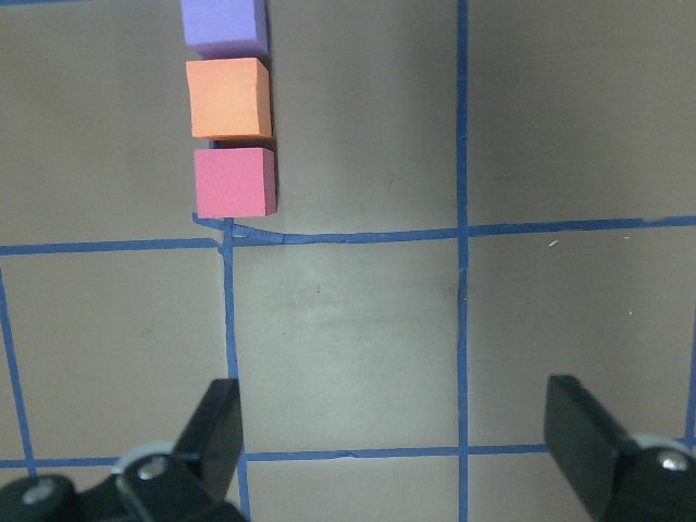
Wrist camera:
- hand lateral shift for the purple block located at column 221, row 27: Left by 12.9 centimeters.
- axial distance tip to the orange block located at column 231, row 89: 29.5 centimeters.
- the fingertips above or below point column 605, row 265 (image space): Below.
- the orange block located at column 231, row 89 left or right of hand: Left.
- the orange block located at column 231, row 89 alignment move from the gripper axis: Left by 12.3 centimeters; up by 12.2 centimeters.
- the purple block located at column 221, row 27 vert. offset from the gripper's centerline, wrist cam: Up by 17.1 centimeters.
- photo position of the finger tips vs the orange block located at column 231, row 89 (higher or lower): Lower.
